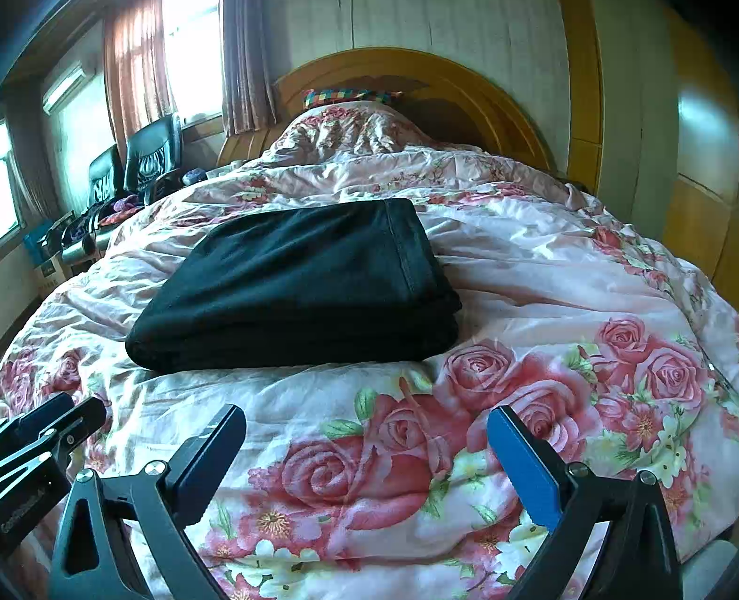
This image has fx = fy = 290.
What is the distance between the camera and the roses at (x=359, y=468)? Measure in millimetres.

~141 mm

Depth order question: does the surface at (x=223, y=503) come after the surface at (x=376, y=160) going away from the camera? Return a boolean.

false

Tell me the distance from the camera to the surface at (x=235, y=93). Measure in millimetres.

~1343 mm

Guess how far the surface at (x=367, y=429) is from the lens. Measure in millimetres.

~159 mm

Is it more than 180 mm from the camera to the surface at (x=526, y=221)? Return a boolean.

true

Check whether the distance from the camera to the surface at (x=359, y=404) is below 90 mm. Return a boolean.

false

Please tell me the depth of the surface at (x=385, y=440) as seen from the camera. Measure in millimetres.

~155 mm

